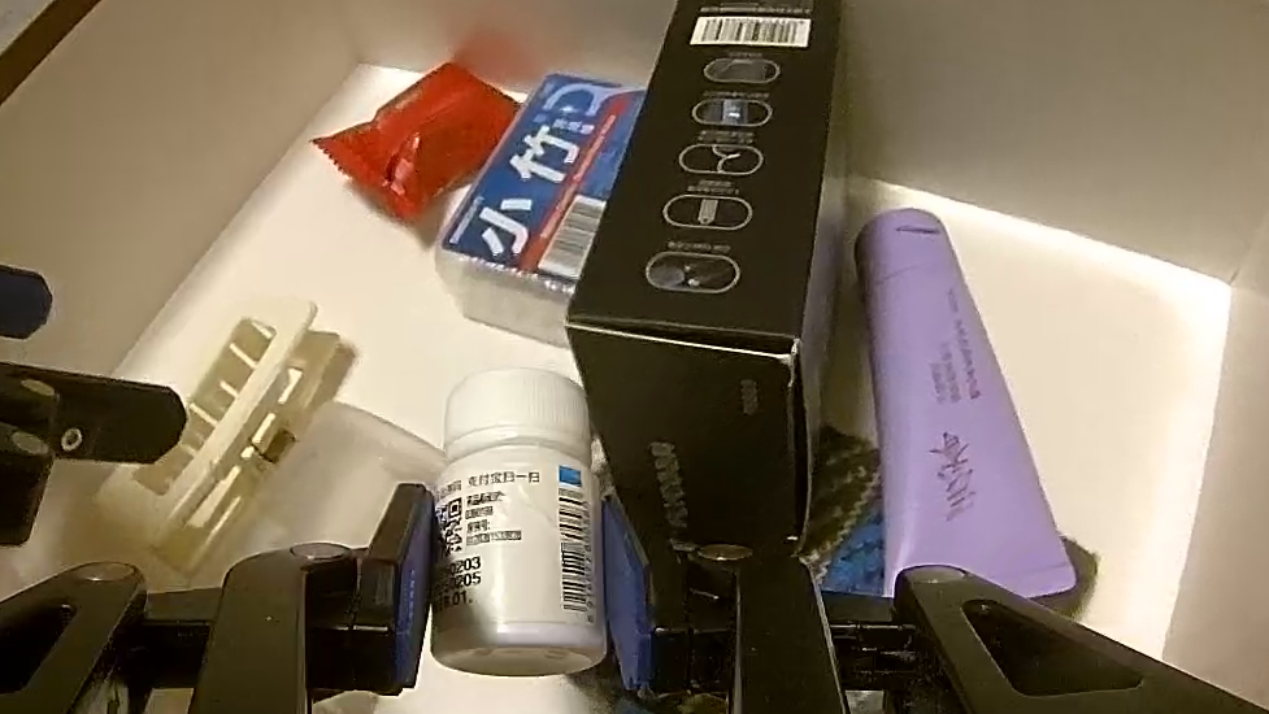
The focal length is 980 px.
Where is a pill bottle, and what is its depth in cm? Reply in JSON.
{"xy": [515, 583], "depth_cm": 12.6}
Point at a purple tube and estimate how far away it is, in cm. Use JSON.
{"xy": [969, 506], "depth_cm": 20.3}
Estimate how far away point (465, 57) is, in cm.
35.6
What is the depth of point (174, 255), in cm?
34.1
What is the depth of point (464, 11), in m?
0.333
